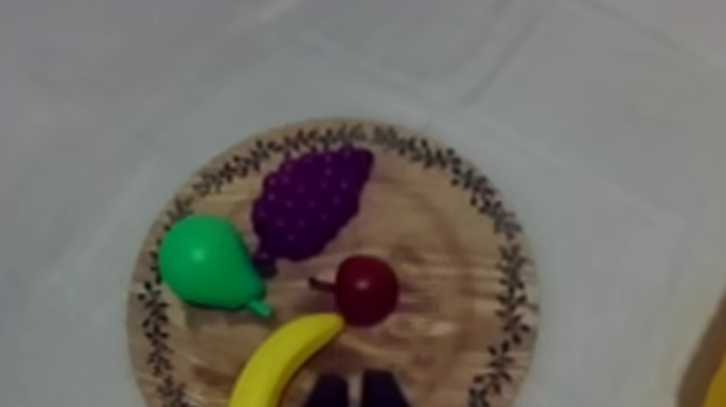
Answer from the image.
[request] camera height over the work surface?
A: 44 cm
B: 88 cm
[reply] A
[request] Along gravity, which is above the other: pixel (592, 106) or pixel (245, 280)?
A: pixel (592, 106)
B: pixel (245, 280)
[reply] B
